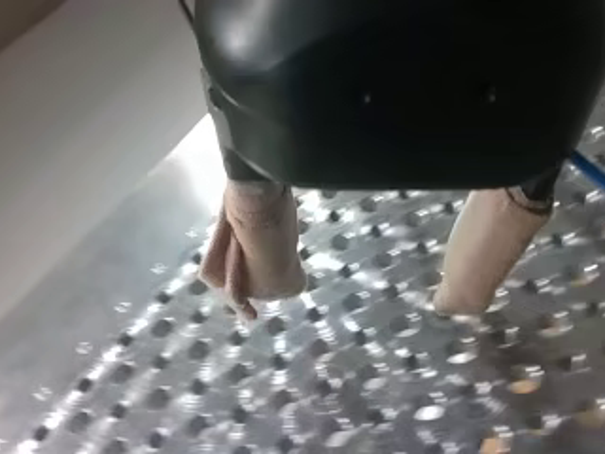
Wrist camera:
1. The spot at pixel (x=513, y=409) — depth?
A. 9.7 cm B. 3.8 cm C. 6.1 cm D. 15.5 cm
D
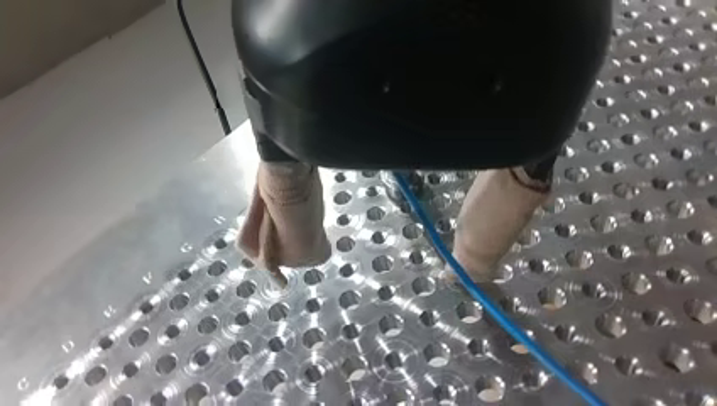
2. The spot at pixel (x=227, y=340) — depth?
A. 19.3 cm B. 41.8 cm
A
